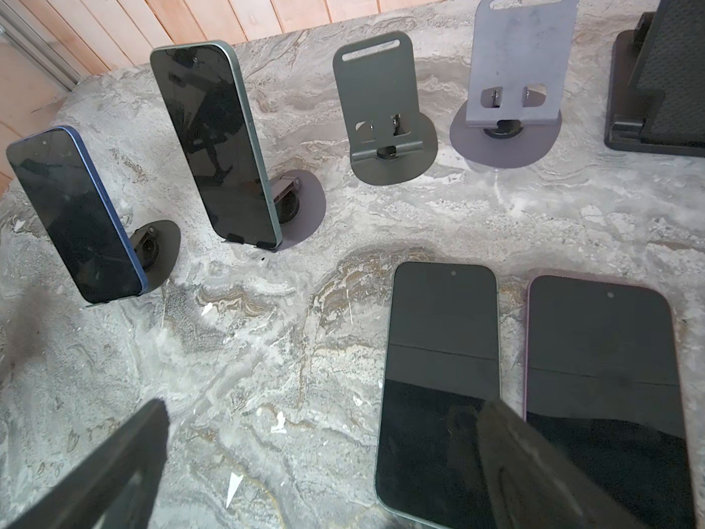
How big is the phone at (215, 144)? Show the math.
Real size: about 14.4 cm
Edges: (189, 45), (241, 242)
Apparent size = sqrt((241 - 189)^2 + (242 - 45)^2) = 204 px
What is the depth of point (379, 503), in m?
0.21
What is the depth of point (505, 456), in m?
0.08
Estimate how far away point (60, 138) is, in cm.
27.2
